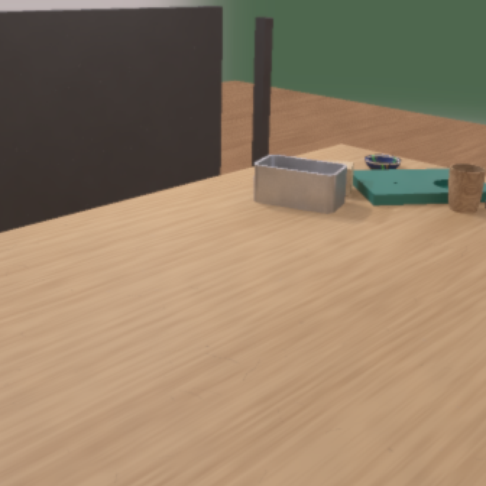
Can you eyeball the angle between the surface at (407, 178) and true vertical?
Approx. 90 degrees
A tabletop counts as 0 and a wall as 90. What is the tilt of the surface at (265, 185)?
Approx. 90 degrees
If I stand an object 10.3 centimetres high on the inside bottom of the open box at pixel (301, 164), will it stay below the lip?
No
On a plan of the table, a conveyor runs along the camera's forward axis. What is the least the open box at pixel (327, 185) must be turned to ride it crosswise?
Approx. 25 degrees
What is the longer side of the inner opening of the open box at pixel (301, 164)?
Approx. 11.3 centimetres
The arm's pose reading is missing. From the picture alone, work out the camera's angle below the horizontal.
Approx. 21 degrees
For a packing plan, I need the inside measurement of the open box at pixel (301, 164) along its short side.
Approx. 6.1 centimetres
